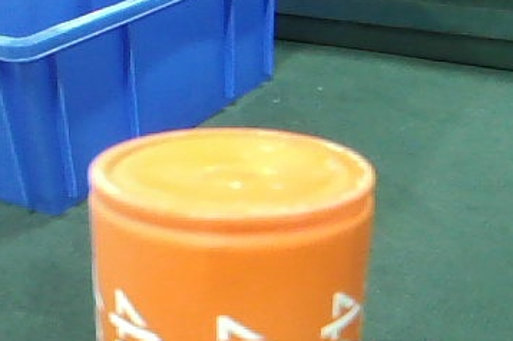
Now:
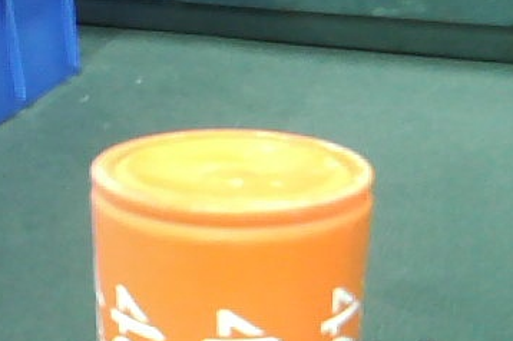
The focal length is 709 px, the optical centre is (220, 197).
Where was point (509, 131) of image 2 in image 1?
out of view
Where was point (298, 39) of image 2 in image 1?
[461, 59]
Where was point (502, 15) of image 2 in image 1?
out of view
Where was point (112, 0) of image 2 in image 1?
[298, 19]
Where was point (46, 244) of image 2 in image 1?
hidden
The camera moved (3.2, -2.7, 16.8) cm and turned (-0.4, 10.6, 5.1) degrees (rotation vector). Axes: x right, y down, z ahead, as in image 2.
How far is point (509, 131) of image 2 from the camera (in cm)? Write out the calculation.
Same point in image 1: out of view, so can't triangulate
Estimated depth ≈ 62.4 cm
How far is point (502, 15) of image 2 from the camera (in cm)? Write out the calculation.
Same point in image 1: out of view, so can't triangulate
Estimated depth ≈ 73.6 cm
